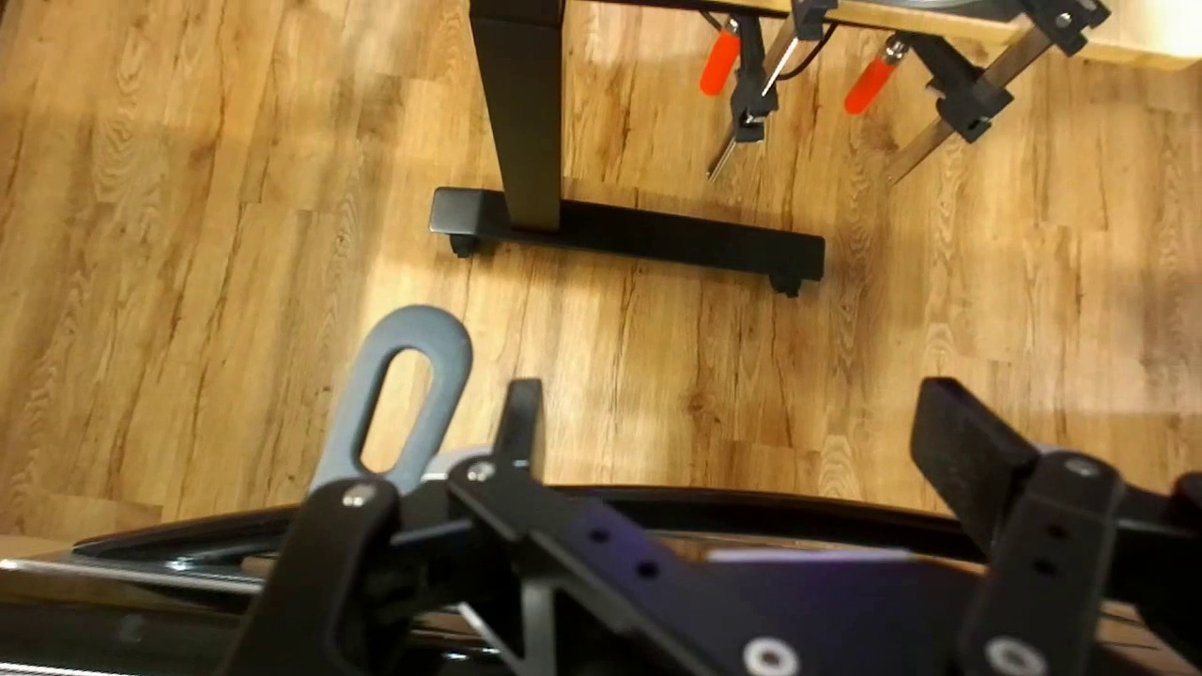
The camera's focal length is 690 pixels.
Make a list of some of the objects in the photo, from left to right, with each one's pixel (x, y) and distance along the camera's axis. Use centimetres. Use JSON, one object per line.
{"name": "black metal table leg", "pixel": [518, 45], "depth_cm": 60.7}
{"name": "clamp with orange handle", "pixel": [751, 100], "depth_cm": 50.2}

